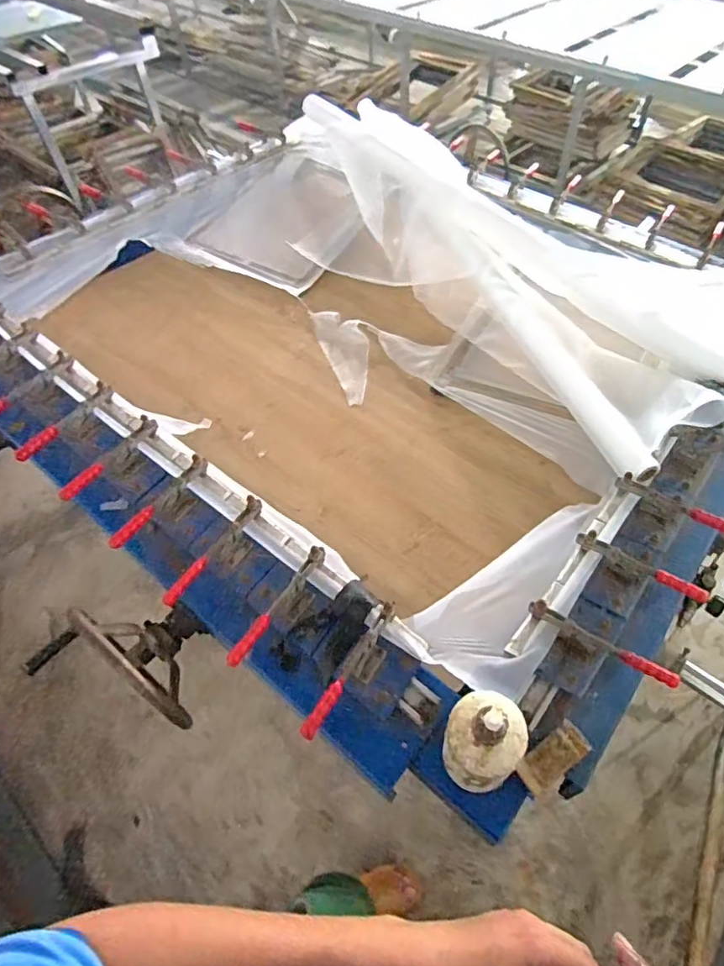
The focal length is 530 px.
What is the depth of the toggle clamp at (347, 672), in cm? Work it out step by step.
Endpoints: (392, 605), (302, 738)
Physical size ≈ 23.4 cm
Size in pixels = √((392 − 302)² + (738 − 605)²) = 161 px
Distance = focal length × physical size / size in pixels = 530 × 23.4 / 161 = 77.0 cm
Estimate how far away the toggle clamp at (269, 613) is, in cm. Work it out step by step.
Endpoints: (323, 548), (228, 666)
Physical size ≈ 23.6 cm
Size in pixels = √((323 − 228)² + (666 − 548)²) = 151 px
Distance = focal length × physical size / size in pixels = 530 × 23.6 / 151 = 82.8 cm
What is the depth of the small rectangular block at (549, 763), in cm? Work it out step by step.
Endpoints: (525, 787), (583, 735)
Physical size ≈ 11.0 cm
Size in pixels = √((583 − 525)² + (787 − 735)²) = 78 px
Distance = focal length × physical size / size in pixels = 530 × 11.0 / 78 = 74.7 cm
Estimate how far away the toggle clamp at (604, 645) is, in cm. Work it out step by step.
Endpoints: (530, 607), (678, 687)
Physical size ≈ 25.0 cm
Size in pixels = √((678 − 530)² + (687 − 607)²) = 168 px
Distance = focal length × physical size / size in pixels = 530 × 25.0 / 168 = 78.9 cm
